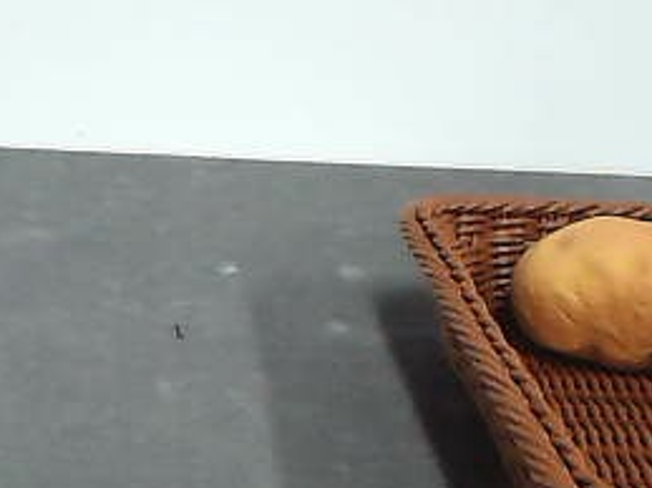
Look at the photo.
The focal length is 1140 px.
Estimate the true distance between the spot at pixel (484, 199) and the spot at pixel (64, 406). Give it in centimeters.

21.8

Please report the distance between the lens and the spot at pixel (492, 293). Give it in centimeters.

51.9

does the spot at pixel (64, 406) sit further than 60 cm away from the lens

no

Give me the depth of the spot at pixel (94, 423). Give it in centimeters.

42.0

Is the spot at pixel (484, 199) less than 30 cm out from the lens?

no

From the camera, how far is the spot at pixel (628, 355)? Give it in centimeters.

48.2

Compute the depth of the spot at pixel (638, 139) in camera coordinates. Give it in centimeters.

81.0

I need to know: is the spot at pixel (242, 275) over 120 cm from the camera?

no

